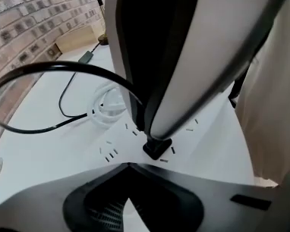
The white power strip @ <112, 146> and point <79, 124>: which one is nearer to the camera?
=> The nearer one is the white power strip @ <112, 146>.
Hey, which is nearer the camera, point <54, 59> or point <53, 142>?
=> Point <53, 142> is closest.
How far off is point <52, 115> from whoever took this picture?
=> Estimated at 0.210 metres.
